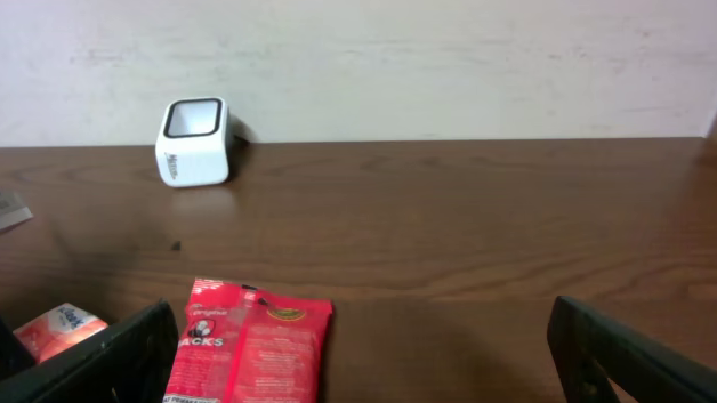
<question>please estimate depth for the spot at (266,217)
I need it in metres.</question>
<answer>Roughly 0.430 metres.</answer>
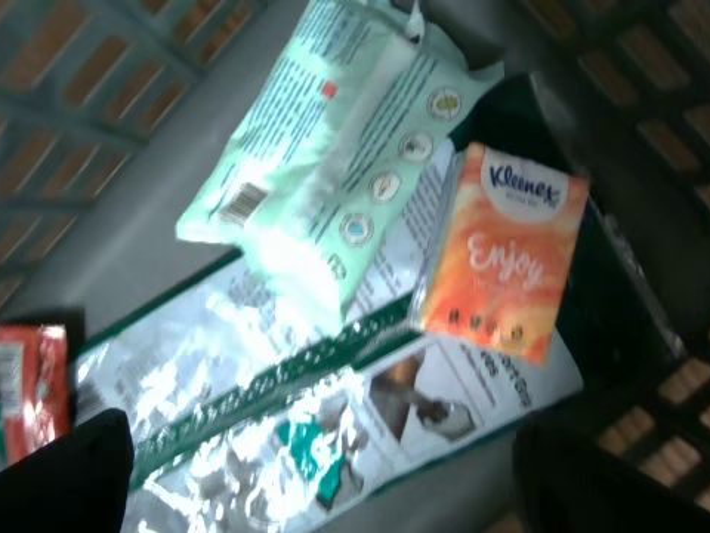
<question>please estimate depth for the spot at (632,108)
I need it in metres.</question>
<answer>Roughly 0.189 metres.</answer>
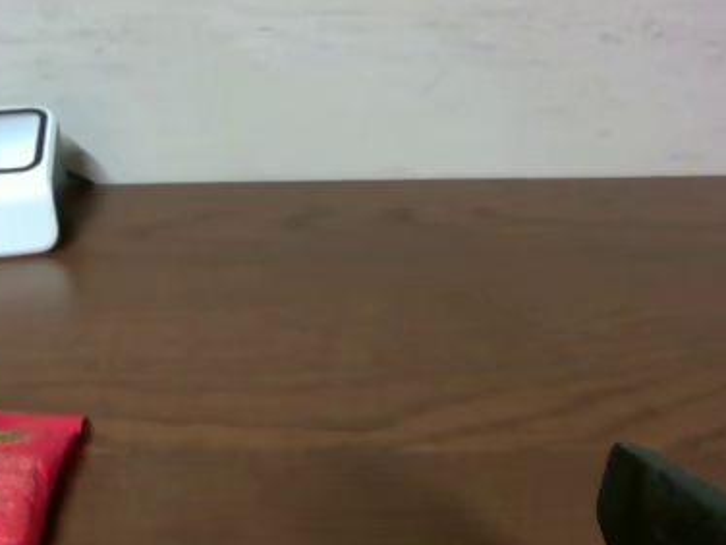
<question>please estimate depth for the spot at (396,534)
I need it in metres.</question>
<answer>Roughly 0.279 metres.</answer>
